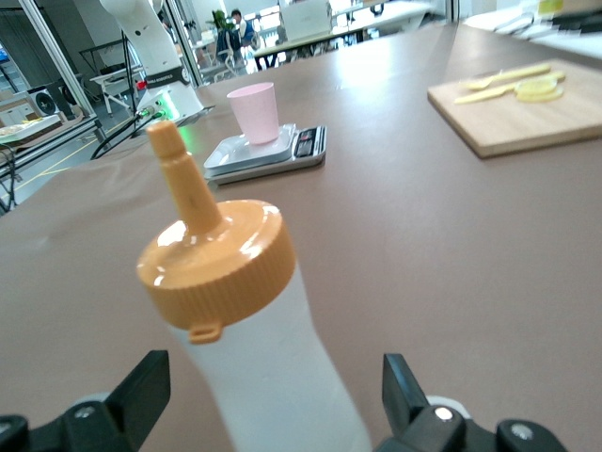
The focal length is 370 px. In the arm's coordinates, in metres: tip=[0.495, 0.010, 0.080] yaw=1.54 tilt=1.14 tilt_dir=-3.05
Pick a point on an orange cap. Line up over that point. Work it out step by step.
Orange cap: at (218, 266)
Going straight down, the gripper lands at: (279, 360)
Gap right in the picture ~ 0.004 m
Gap up in the picture ~ -0.023 m (measured in the arm's xy plane; from this camera angle, the point appears above the landing spot)
Picture right, in the arm's axes = (cos(yaw), sin(yaw)) = (cos(1.54), sin(1.54)) = (0.031, 1.000)
Picture up, in the arm's axes = (-sin(yaw), cos(yaw)) = (-1.000, 0.031)
Move = gap right * picture right + gap up * picture up = 0.004 * (0.031, 1.000) + (-0.023) * (-1.000, 0.031) = (0.023, 0.003) m
New position = tip + move = (0.495, 0.010) + (0.023, 0.003) = (0.518, 0.013) m
Distance to move = sqrt(0.023**2 + 0.003**2) = 0.023 m
Already lined up (within 0.02 m)? 0.023 >= 0.02, so no
